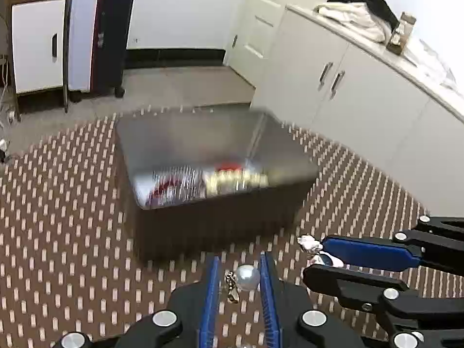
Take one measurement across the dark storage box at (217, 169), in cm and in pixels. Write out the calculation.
Real size ≈ 11.5 cm
Opposite edges: (211, 108), (226, 245)
Size in the image = √((226 − 211)² + (245 − 108)²) = 138 px
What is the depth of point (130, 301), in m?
0.18
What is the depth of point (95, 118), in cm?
141.9
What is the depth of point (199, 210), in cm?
18.3
